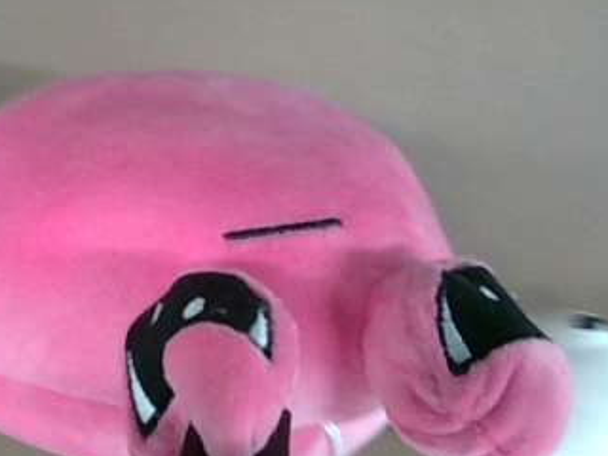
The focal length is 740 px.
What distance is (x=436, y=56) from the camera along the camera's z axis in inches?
20.09

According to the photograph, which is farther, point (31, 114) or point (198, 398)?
point (31, 114)

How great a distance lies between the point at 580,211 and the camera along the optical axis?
0.586 m

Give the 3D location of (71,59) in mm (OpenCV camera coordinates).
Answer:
(-138, -99, 428)

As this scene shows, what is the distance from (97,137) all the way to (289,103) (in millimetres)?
62

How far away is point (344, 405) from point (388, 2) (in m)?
0.354

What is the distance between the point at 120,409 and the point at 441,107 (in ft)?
1.264

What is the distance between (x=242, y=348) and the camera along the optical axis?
155mm

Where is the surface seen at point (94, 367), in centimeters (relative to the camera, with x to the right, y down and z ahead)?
(-5.4, 3.6, 19.0)

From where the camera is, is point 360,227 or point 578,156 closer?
point 360,227

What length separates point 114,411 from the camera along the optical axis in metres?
0.189

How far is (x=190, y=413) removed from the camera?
14.8cm

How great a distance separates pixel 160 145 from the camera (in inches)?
8.32

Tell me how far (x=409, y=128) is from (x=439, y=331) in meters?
0.351

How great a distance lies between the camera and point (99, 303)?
194mm

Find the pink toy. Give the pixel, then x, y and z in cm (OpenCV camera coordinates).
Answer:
(149, 230), at (-4.2, 0.1, 20.1)

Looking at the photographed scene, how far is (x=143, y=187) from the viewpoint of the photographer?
20.5 centimetres
